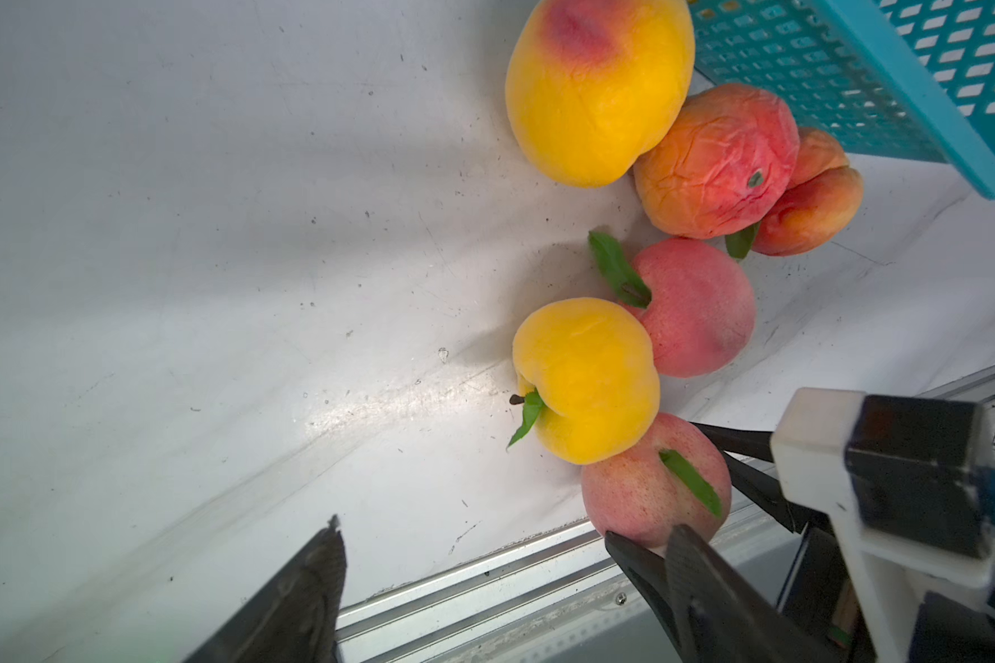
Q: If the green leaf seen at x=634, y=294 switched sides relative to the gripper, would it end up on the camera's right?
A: no
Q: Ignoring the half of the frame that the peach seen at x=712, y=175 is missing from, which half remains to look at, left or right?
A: right
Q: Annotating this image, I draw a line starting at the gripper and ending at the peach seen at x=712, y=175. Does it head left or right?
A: right
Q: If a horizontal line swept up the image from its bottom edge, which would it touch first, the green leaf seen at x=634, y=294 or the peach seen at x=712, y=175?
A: the green leaf
